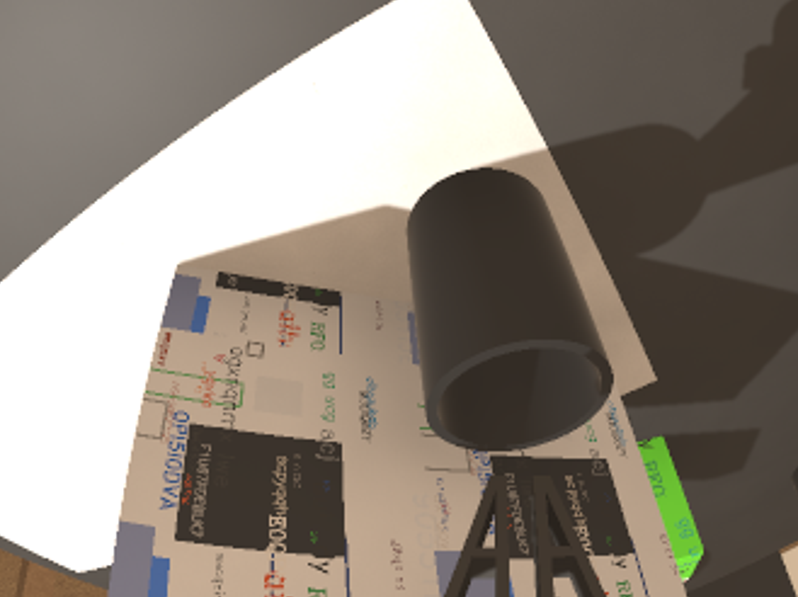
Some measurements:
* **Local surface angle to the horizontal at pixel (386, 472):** 90 deg
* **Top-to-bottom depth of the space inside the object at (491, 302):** 70 millimetres
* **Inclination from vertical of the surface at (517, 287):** 0 deg
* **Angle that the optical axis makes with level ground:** 45 deg
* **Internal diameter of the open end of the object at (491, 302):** 44 millimetres
